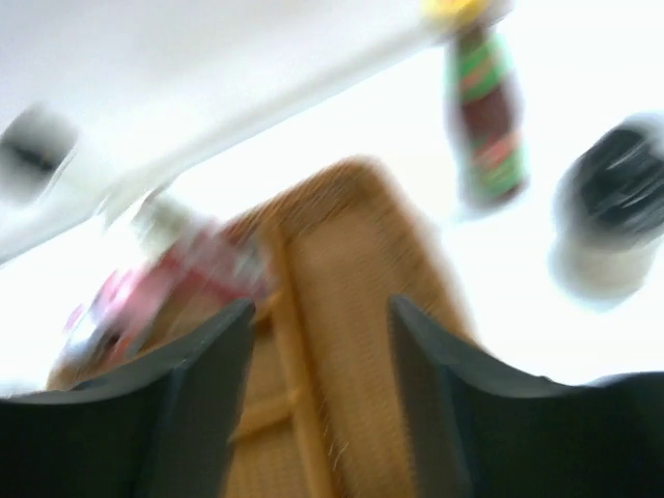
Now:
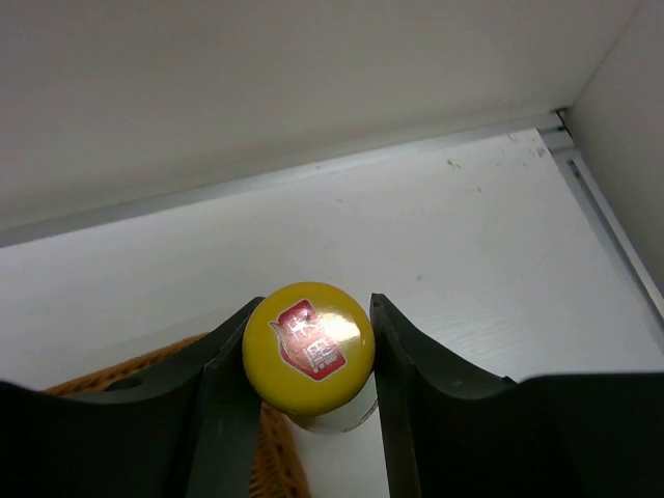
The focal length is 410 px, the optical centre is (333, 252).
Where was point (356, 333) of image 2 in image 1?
moved
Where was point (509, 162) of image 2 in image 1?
out of view
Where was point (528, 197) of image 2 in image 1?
out of view
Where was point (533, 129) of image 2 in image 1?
out of view
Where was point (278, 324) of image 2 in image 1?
moved
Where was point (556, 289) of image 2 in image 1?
out of view
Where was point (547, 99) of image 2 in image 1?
out of view
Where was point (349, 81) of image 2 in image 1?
out of view
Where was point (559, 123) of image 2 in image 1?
out of view
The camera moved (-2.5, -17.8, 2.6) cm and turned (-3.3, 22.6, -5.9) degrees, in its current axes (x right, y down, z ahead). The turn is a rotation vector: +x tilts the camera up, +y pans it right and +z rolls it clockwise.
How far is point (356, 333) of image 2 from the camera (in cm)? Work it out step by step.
Same point in image 1: it moved, so can't triangulate
Estimated depth ≈ 9.9 cm
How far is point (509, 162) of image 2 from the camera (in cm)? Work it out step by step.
Same point in image 1: out of view, so can't triangulate
Estimated depth ≈ 45.2 cm
